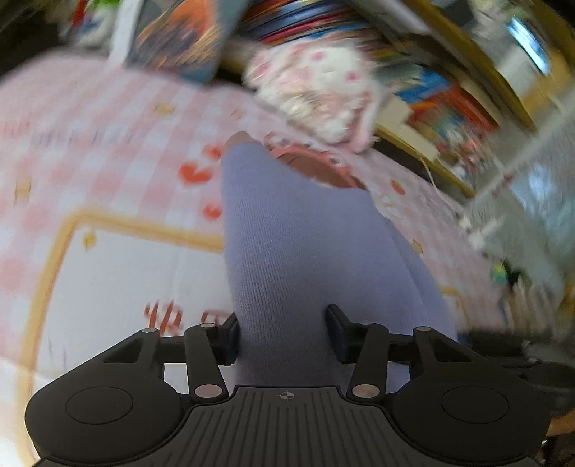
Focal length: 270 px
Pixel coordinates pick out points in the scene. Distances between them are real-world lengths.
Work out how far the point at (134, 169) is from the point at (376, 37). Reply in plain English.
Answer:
~0.505 metres
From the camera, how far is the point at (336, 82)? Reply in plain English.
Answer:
It's roughly 0.341 metres from the lens.
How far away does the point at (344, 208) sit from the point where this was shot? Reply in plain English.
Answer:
0.205 metres.
